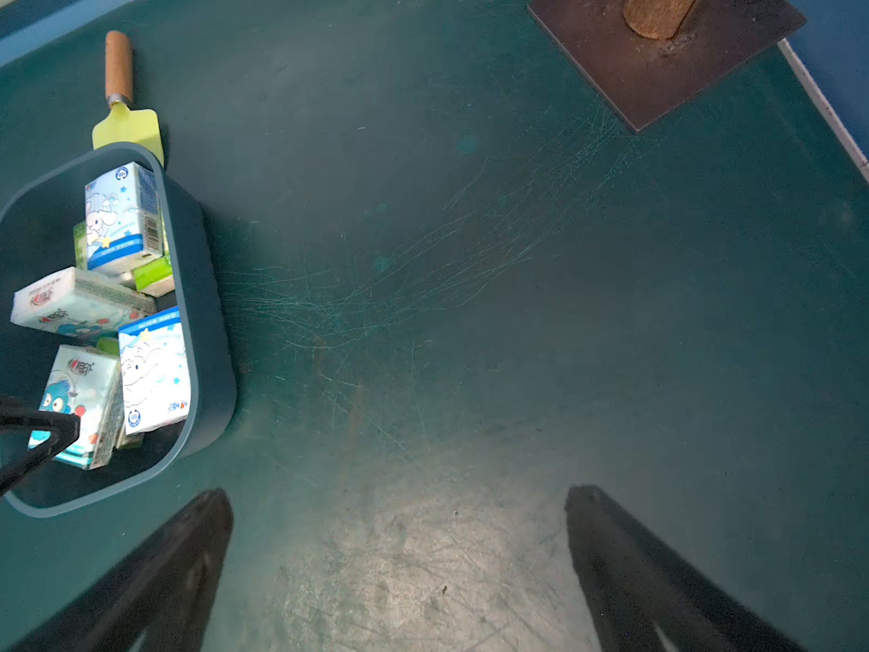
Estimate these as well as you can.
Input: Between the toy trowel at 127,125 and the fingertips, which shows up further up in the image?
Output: The toy trowel at 127,125
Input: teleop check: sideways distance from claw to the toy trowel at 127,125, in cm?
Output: Left 27.2 centimeters
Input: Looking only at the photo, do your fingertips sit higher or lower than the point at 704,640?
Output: Higher
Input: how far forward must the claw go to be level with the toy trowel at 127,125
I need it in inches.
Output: 13.6 inches
